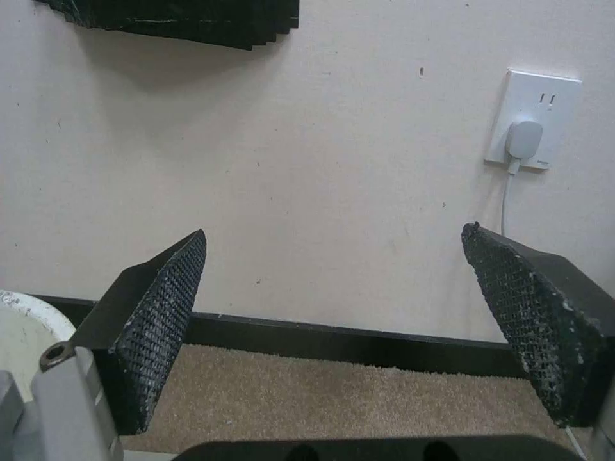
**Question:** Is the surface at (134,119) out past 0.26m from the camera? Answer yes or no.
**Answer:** Yes.

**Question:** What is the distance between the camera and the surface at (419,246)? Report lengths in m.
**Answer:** About 0.47m.

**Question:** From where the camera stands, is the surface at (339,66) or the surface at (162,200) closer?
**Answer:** The surface at (339,66).

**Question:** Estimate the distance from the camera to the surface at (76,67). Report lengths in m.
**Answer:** About 0.40m.

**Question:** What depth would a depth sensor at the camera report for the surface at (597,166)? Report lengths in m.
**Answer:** About 0.41m.

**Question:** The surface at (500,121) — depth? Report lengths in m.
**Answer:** About 0.39m.

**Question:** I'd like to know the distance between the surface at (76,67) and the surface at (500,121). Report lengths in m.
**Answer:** About 0.55m.

